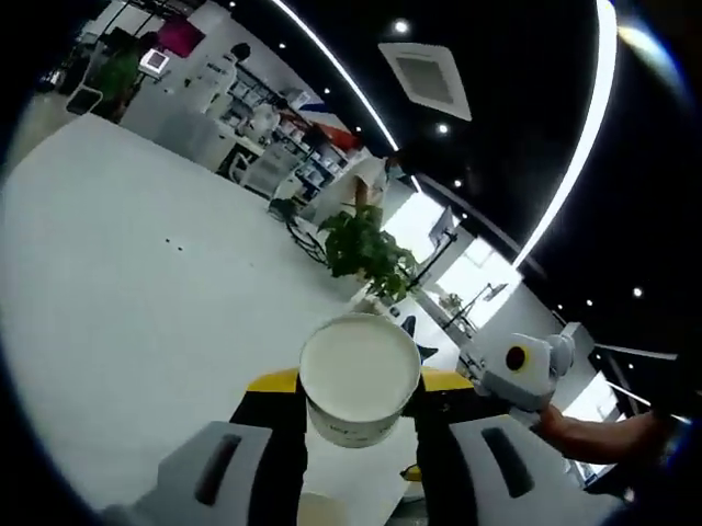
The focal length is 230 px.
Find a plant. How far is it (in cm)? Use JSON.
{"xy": [359, 249], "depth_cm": 71.7}
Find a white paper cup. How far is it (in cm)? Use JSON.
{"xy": [359, 362], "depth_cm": 9.1}
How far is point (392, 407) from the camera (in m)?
0.077
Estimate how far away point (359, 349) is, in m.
0.096
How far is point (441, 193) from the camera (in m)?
5.391
